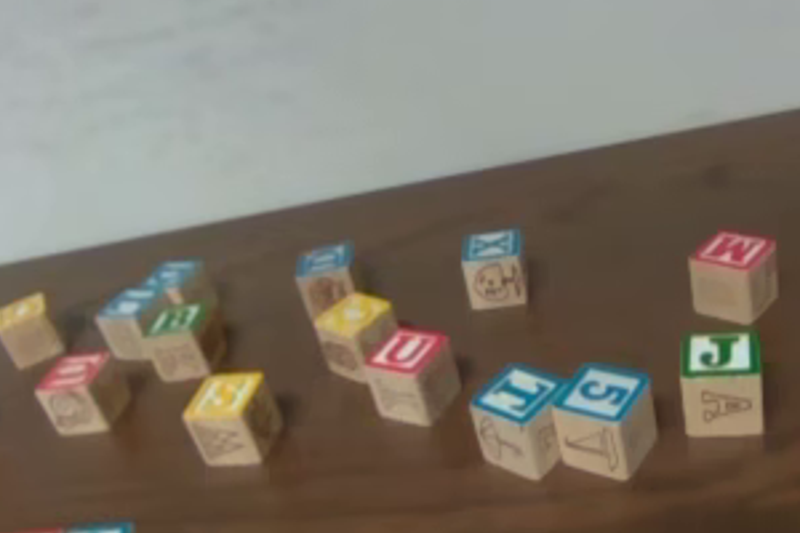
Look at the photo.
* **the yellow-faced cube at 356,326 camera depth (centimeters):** 42
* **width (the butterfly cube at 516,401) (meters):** 0.03
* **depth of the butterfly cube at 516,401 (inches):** 13
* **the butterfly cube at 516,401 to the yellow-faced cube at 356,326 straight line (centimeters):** 11
